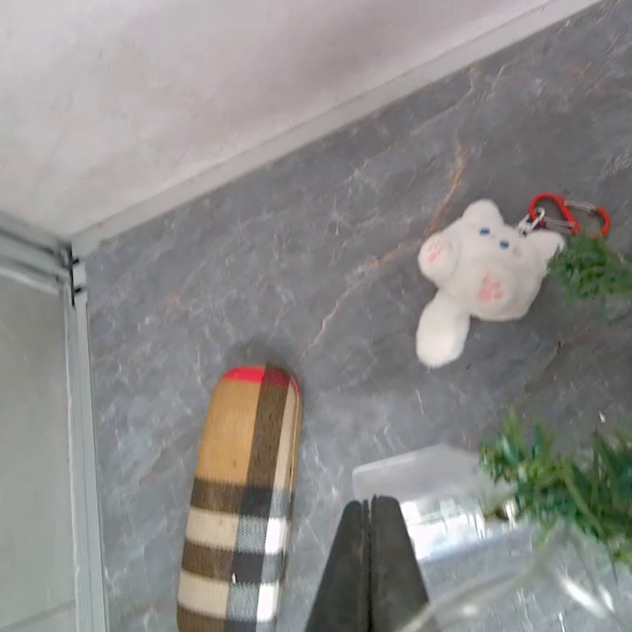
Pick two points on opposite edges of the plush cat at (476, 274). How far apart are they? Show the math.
Physical size ≈ 9.9 cm
Endpoints: (424, 364), (507, 223)
Size in pixels = sqrt((507 - 424)^2 + (364 - 223)^2) = 164 px
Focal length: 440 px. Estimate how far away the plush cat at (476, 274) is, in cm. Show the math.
Distance = focal length * physical size / size in pixels = 440 * 9.9 / 164 = 26.6 cm
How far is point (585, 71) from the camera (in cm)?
32.9
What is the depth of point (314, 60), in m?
0.36
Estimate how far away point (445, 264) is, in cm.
27.6
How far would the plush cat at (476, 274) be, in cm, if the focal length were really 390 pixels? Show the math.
Distance = focal length * physical size / size in pixels = 390 * 9.9 / 164 = 23.5 cm
